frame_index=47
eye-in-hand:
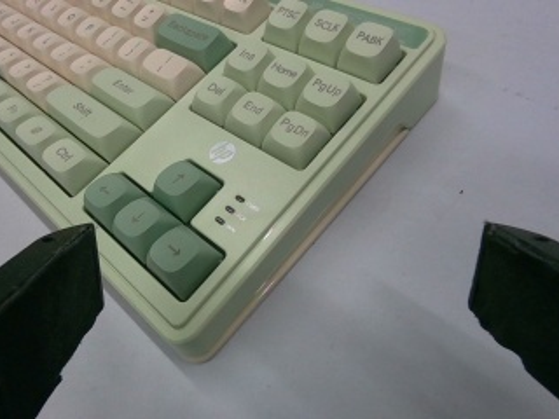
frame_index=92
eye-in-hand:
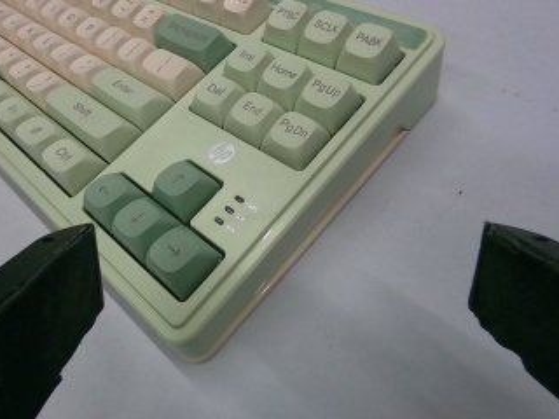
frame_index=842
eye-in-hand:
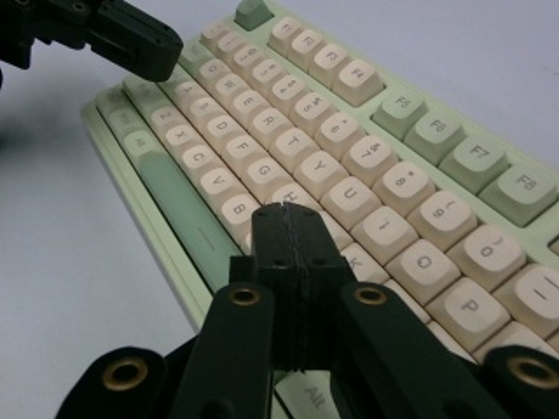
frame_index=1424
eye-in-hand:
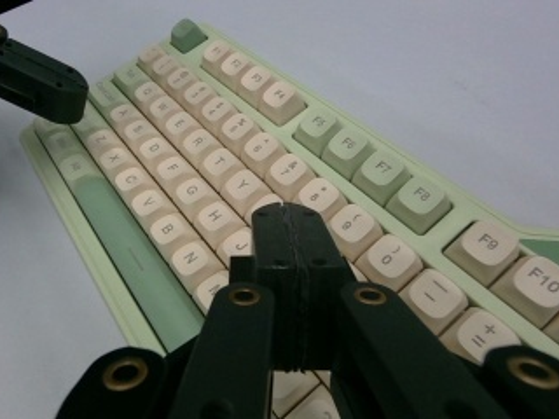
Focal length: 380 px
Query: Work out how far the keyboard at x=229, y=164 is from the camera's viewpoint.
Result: 17.4 centimeters
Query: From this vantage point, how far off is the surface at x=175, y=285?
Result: 14.7 centimeters
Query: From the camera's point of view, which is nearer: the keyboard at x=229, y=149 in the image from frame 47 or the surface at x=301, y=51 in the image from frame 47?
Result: the keyboard at x=229, y=149 in the image from frame 47
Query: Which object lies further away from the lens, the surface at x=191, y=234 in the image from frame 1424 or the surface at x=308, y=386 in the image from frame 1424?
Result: the surface at x=191, y=234 in the image from frame 1424
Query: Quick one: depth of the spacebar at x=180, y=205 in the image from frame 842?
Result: 16.2 centimeters
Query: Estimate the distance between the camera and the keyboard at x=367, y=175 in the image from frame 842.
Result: 15.4 centimeters
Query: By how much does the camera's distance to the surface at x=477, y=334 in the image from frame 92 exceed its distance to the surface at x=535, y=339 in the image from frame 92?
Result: 4.6 centimeters
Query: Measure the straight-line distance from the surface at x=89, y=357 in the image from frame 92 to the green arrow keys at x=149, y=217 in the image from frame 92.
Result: 5.4 centimeters
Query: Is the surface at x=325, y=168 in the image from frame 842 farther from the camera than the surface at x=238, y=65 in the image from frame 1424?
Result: no
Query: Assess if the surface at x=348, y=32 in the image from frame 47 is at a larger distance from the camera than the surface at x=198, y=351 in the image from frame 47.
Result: yes
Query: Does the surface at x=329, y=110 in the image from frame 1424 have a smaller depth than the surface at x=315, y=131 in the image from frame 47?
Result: no
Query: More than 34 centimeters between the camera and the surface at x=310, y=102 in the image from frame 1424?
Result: no
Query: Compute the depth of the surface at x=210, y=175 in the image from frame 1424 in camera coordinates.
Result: 17.4 centimeters
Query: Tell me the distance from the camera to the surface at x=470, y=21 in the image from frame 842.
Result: 25.0 centimeters
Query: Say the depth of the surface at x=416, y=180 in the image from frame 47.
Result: 15.4 centimeters
